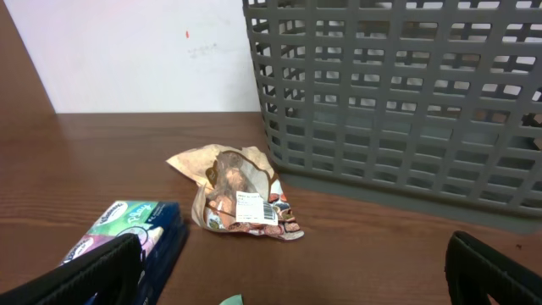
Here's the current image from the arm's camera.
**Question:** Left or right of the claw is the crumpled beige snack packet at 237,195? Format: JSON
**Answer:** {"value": "left"}

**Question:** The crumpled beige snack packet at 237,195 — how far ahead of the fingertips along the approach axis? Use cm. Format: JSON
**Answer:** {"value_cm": 19.9}

